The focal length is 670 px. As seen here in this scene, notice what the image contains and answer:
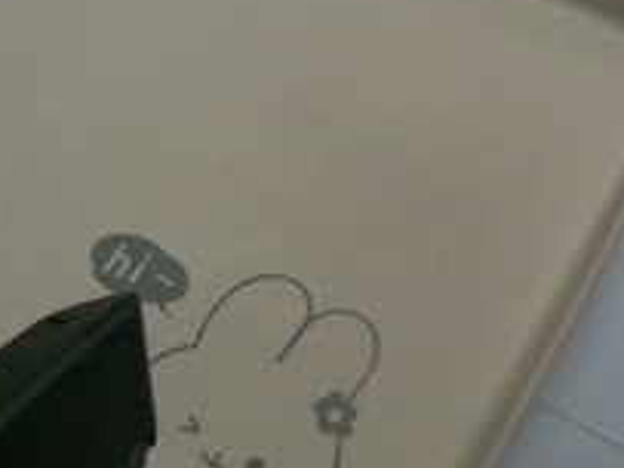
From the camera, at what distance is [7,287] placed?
0.209 meters

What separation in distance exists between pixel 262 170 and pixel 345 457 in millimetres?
97

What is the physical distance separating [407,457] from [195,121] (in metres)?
0.132

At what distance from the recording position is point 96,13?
269 millimetres

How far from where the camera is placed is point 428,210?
0.211 metres

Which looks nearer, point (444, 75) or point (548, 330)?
point (548, 330)

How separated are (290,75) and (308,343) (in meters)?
0.102

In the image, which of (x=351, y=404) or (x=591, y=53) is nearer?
(x=351, y=404)

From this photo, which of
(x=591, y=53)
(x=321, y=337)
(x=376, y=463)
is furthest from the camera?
(x=591, y=53)

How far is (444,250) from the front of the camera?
20.3cm

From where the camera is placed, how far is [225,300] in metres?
0.201

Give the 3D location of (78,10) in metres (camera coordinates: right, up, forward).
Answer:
(-0.085, 0.083, 0.270)

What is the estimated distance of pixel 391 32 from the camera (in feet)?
0.820

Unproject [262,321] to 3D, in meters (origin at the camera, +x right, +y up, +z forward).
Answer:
(-0.013, -0.025, 0.197)

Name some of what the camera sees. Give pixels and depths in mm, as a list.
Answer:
- rabbit drawing (259, 426): 181 mm
- tray (229, 90): 243 mm

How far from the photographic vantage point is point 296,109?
0.776ft

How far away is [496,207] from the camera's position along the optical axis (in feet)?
0.684

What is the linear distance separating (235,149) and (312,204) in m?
0.034
